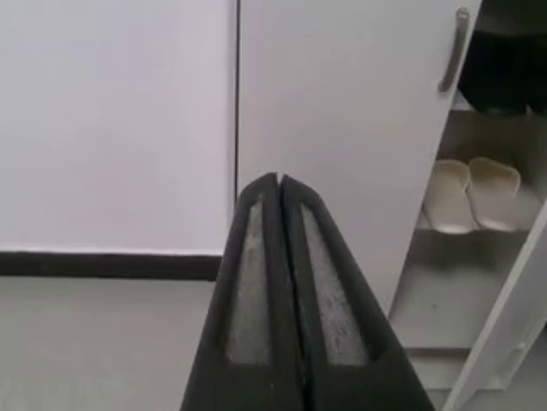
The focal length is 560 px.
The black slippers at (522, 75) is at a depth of 29.2 in.
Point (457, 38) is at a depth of 22.4 in.
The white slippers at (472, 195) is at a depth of 34.6 in.
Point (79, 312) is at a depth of 42.5 in.
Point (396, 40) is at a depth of 22.3 in.
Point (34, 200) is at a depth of 40.0 in.
